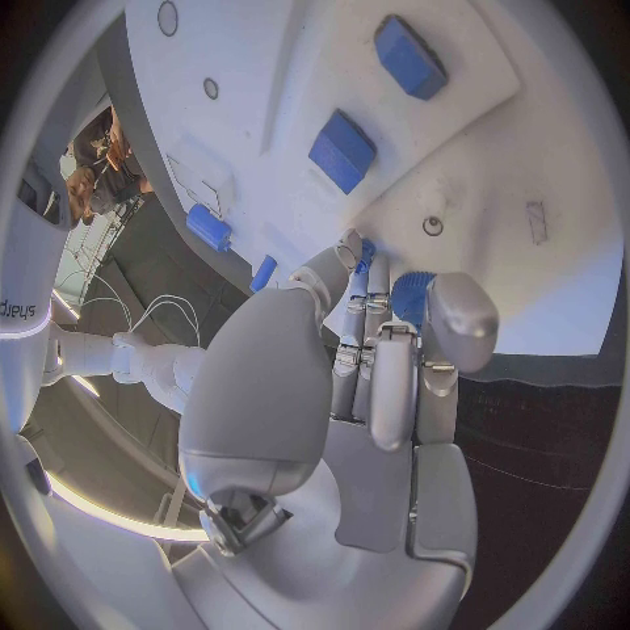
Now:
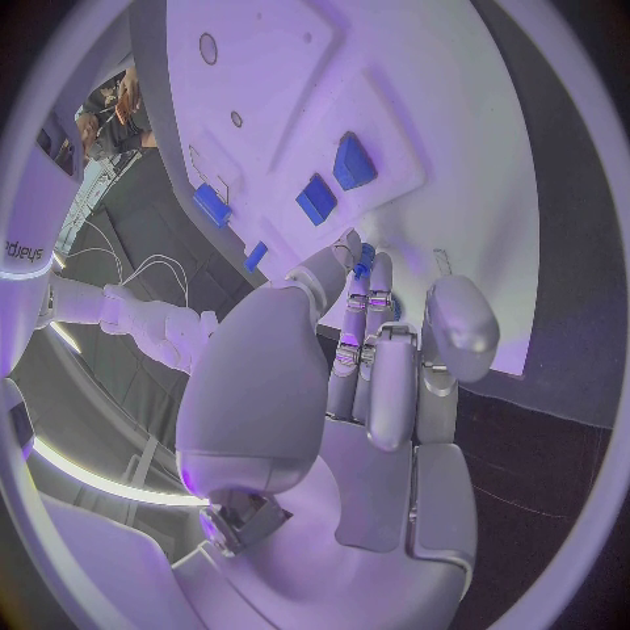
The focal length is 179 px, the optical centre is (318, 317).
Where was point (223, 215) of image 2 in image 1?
[221, 236]
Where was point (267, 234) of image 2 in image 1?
[274, 244]
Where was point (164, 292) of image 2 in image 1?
[180, 332]
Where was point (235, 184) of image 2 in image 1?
[226, 188]
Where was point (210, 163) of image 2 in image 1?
[192, 168]
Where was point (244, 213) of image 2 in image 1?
[244, 226]
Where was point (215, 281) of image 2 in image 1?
[231, 312]
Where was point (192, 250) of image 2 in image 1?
[203, 285]
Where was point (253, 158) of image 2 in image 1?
[241, 138]
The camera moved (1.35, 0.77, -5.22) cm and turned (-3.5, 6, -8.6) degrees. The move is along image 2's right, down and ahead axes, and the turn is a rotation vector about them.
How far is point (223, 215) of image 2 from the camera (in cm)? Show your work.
Match in image 1: (221, 236)
Lens distortion: too large to triangulate
Depth by eye ≈ 25.2 cm
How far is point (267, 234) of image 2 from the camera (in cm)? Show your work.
Match in image 1: (274, 244)
Lens distortion: too large to triangulate
Depth by eye ≈ 24.1 cm
